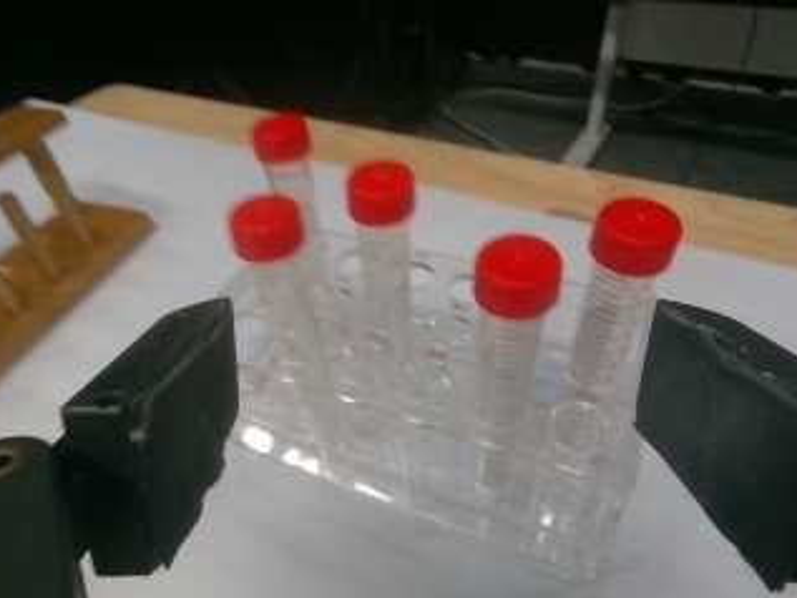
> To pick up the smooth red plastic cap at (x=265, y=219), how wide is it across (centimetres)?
1.8 cm.
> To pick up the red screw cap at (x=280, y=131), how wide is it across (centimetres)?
1.9 cm.
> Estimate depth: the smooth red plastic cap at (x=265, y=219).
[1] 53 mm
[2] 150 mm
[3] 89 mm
2
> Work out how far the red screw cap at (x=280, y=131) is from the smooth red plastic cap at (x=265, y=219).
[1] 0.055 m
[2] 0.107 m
1
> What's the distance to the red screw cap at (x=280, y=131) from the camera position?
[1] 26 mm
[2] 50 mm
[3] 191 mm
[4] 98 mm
3
